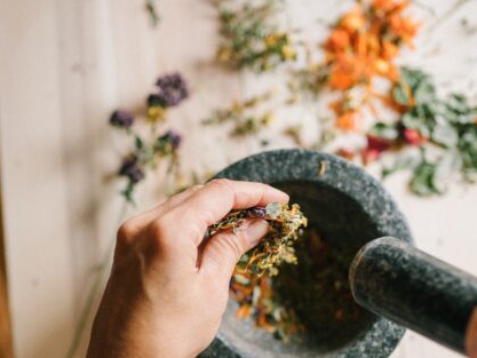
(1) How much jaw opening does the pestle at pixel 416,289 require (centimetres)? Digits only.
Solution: 3.7
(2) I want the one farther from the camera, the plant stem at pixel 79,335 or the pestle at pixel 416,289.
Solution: plant stem
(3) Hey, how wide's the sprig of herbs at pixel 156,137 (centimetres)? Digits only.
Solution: 4.6
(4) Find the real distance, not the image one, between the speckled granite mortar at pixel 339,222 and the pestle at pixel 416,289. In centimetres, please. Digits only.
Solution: 10.2
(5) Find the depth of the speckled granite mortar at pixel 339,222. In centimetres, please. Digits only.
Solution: 57.0
